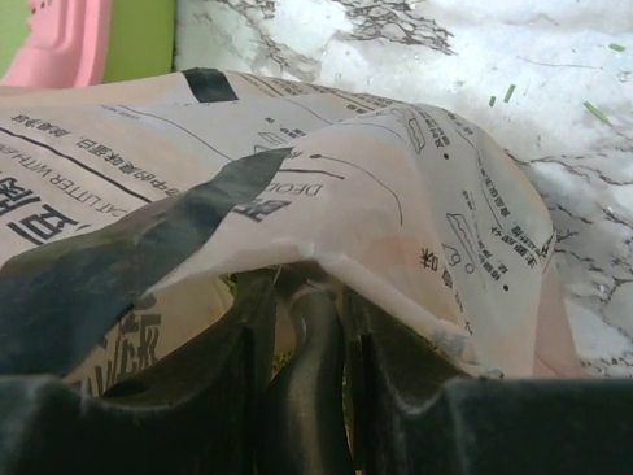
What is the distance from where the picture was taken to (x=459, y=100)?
0.255 metres

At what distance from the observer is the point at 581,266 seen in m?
0.227

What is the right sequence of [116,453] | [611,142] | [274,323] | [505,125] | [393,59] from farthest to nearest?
1. [393,59]
2. [505,125]
3. [611,142]
4. [274,323]
5. [116,453]

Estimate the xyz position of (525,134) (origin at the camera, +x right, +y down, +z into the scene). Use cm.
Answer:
(10.0, -4.9, 23.8)

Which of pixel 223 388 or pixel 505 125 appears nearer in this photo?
pixel 223 388

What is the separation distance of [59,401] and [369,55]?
10.85 inches

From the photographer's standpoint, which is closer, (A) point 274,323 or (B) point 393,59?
(A) point 274,323

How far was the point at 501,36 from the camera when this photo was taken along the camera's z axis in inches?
9.57

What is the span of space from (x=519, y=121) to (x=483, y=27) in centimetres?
5.1

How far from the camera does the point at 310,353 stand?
0.113m

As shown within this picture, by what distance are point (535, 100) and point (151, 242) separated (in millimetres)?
197

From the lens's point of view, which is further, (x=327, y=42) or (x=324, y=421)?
(x=327, y=42)

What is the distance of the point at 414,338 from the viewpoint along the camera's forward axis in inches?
3.84

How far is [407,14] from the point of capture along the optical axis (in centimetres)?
27.0

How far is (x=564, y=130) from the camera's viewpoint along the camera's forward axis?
0.229 meters

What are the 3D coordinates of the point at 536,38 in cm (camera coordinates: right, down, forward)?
(10.4, -9.4, 23.4)

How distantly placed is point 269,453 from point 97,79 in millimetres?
263

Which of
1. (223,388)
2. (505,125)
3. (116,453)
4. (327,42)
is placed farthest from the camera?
(327,42)

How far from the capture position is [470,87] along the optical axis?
0.252 m

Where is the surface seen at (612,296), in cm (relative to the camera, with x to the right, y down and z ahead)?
(13.1, 2.6, 22.0)

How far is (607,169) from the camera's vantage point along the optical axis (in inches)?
8.66

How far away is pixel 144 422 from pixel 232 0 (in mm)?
341

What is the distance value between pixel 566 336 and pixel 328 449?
172 mm
